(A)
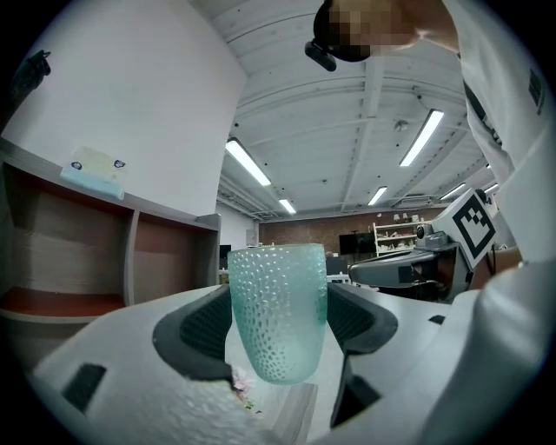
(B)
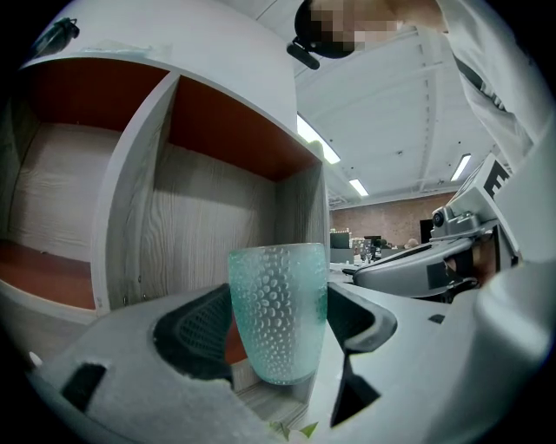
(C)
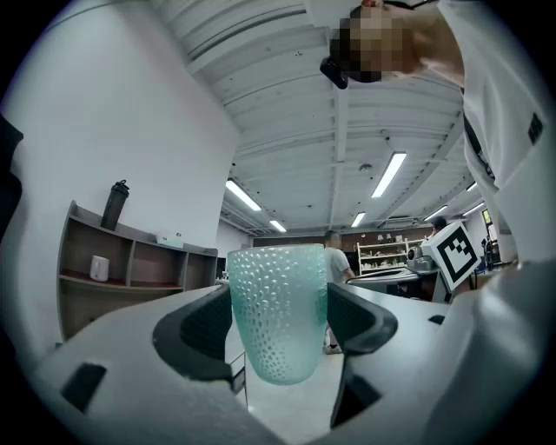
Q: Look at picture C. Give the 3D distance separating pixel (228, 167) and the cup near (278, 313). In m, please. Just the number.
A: 1.49
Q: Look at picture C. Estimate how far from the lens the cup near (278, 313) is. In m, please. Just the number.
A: 0.06
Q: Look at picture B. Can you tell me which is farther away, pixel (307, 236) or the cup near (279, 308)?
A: pixel (307, 236)
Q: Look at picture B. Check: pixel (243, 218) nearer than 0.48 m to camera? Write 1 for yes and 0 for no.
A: 1
